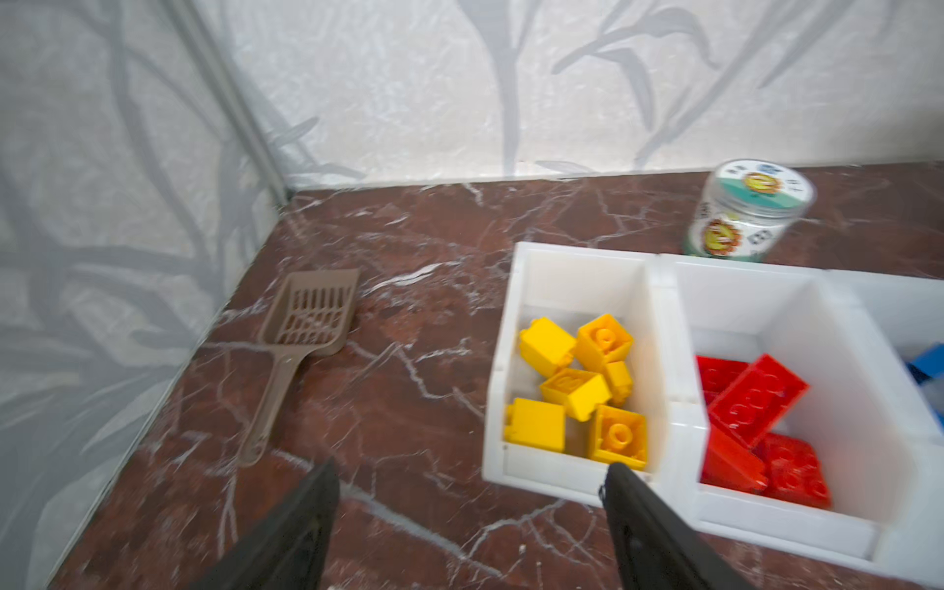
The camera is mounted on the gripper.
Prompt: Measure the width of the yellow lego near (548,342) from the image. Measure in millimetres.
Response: I'd say 45 mm.

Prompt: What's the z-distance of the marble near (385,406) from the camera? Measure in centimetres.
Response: The depth is 30.3 cm.

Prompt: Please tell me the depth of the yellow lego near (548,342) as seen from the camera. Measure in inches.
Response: Around 11.4 in.

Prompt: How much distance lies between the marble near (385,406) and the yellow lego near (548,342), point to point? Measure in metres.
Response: I'd say 0.157 m.

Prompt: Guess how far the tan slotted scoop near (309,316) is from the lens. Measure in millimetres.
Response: Estimated at 377 mm.

